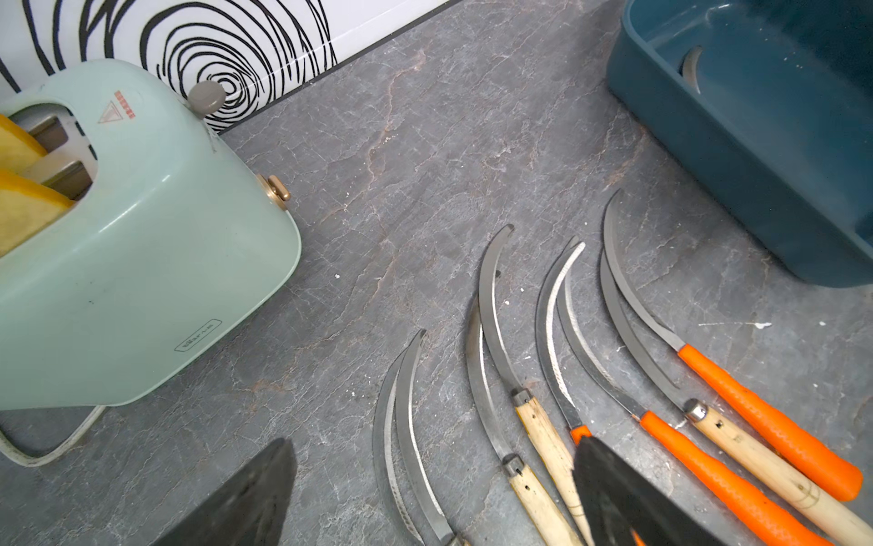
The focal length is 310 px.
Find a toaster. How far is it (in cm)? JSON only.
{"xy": [141, 283], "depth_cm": 19.5}
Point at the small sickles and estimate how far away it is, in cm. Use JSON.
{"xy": [491, 307], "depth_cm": 30.1}
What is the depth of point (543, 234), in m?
0.326
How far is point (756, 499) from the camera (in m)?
0.242
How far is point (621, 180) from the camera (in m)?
0.340
